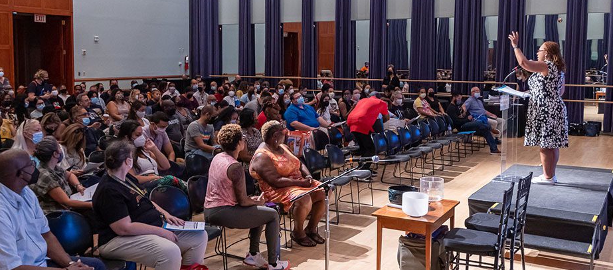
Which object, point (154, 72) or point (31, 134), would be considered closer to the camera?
point (31, 134)

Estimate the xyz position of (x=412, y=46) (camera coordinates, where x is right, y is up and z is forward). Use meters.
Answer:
(2.70, 2.26, 16.70)

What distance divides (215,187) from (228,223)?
297 millimetres

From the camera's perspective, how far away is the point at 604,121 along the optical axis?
1436cm

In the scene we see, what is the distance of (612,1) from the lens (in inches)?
552

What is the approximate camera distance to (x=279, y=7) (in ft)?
61.5

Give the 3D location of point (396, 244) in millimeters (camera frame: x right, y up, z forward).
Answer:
(814, -993, 5951)

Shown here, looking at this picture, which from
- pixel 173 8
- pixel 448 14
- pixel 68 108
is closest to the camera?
pixel 68 108

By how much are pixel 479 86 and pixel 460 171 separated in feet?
21.6

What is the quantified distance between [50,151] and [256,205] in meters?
1.56

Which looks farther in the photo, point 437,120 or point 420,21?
point 420,21

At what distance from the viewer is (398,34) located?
17203mm

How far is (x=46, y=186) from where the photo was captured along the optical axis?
4585 mm

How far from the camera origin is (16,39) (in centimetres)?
1708

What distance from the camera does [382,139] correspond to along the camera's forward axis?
28.3ft

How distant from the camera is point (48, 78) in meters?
16.4

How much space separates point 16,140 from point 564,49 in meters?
12.4

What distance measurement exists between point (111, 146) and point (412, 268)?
2.35 m

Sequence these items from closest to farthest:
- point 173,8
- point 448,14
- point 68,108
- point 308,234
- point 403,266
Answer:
point 403,266
point 308,234
point 68,108
point 448,14
point 173,8

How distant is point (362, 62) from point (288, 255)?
1462 centimetres

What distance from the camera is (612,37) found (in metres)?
14.1

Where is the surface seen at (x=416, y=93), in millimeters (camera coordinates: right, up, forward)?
(2798, 1061, 16760)

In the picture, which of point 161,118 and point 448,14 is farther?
point 448,14
